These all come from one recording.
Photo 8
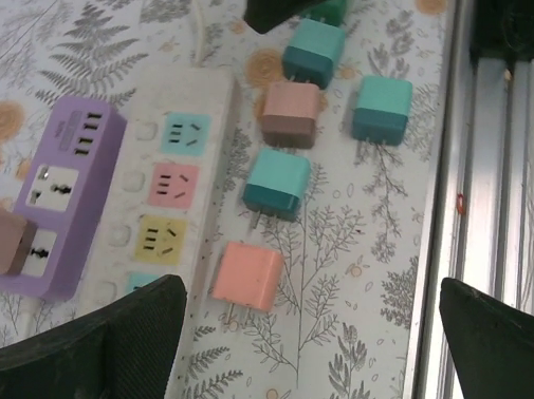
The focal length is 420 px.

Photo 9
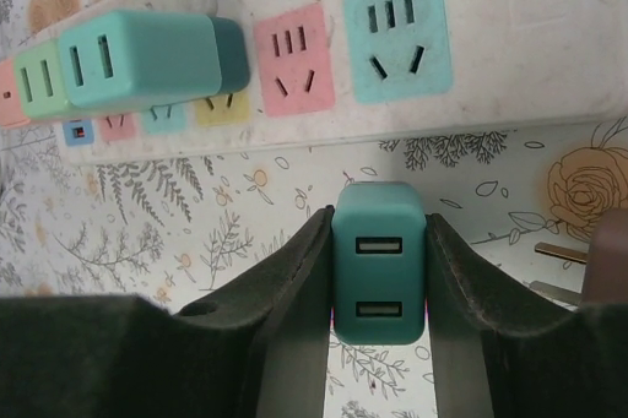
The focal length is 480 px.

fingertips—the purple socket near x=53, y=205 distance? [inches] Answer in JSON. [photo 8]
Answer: {"value_in": 9.8}
